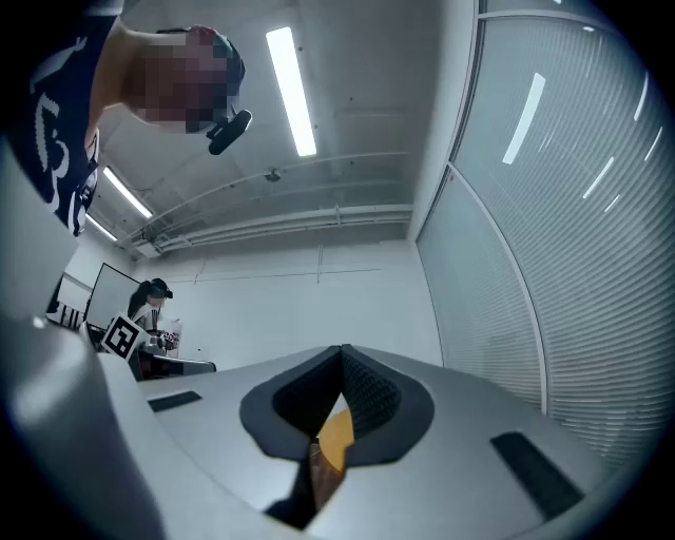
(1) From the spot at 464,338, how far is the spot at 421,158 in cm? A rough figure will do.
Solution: Approximately 188 centimetres
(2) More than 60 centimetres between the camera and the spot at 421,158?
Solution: Yep
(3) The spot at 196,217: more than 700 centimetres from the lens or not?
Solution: Nope
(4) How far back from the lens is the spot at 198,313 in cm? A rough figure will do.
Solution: Approximately 205 centimetres
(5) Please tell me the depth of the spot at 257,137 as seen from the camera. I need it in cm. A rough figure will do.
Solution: Approximately 182 centimetres
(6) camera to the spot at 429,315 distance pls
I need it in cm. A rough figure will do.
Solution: Approximately 161 centimetres
